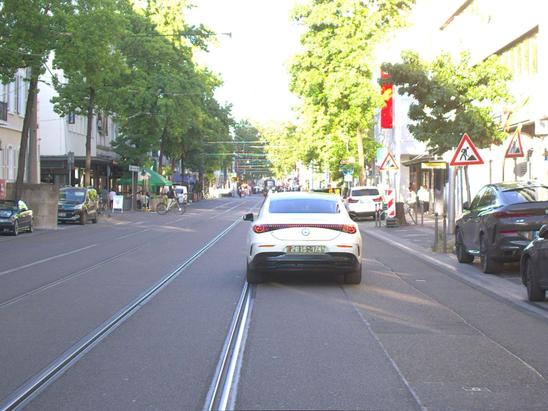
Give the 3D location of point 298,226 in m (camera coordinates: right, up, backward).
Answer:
(0.36, -0.32, -17.52)

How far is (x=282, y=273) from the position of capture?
17.7 metres

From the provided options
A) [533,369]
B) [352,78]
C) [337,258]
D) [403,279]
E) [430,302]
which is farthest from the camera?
[352,78]

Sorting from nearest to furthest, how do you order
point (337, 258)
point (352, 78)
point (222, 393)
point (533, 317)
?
point (222, 393)
point (533, 317)
point (337, 258)
point (352, 78)

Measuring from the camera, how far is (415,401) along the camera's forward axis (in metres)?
8.39

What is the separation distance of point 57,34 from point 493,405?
39.4 metres

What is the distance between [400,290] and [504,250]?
4.22m

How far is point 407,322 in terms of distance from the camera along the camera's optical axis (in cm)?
1335

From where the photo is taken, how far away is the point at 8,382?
9.11 metres

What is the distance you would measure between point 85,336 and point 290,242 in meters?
5.94

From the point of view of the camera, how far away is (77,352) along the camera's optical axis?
1070cm

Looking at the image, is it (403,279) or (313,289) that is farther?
(403,279)

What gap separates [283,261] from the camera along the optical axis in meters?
17.5

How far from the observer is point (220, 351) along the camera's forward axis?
10.8 meters

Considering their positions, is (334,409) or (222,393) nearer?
(334,409)

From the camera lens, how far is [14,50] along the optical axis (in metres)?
43.8

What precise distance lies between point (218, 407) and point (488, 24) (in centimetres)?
4657

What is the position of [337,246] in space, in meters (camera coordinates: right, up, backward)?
(0.95, -0.61, -17.42)

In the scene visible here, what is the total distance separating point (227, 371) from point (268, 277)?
8342mm

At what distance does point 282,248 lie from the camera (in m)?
17.5

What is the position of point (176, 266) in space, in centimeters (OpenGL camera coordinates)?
(-188, -116, -2266)

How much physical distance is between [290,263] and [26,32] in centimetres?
2957

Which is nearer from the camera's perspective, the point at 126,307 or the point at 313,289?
the point at 126,307
